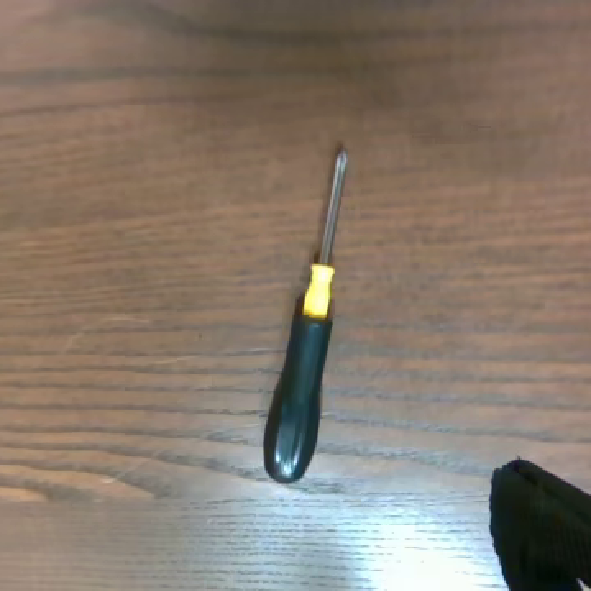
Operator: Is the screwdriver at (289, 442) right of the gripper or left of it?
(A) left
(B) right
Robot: B
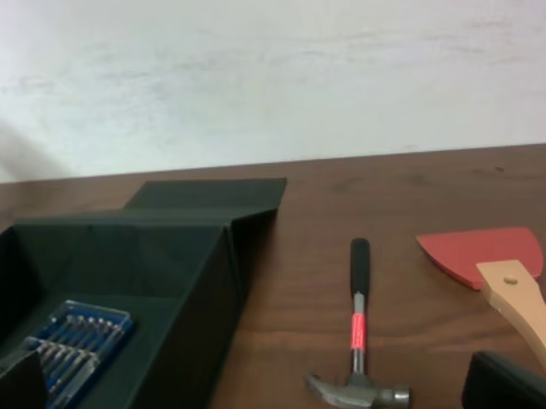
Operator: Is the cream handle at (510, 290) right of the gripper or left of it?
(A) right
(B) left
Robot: A
